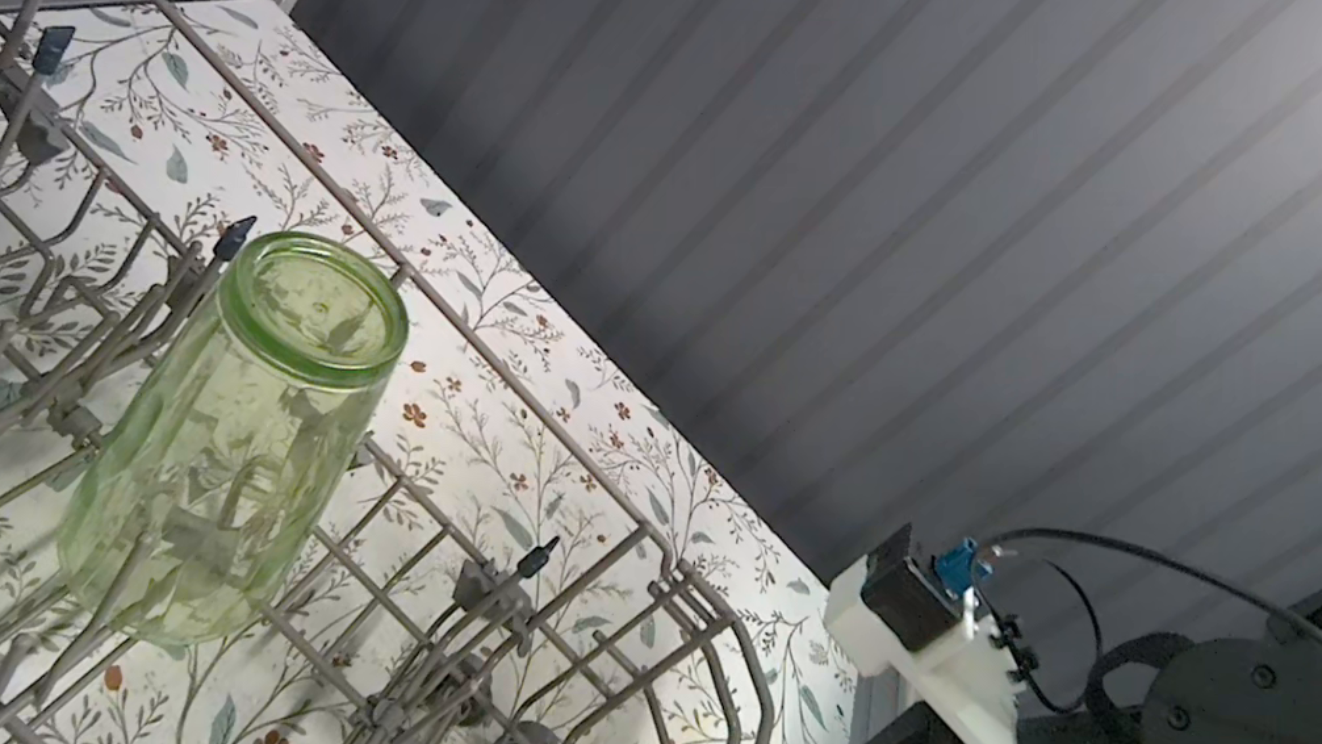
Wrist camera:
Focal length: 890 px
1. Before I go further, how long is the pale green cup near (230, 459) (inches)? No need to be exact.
I'd put the pale green cup near (230, 459) at 6 inches.
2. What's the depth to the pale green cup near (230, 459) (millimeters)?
Estimated at 289 millimeters.
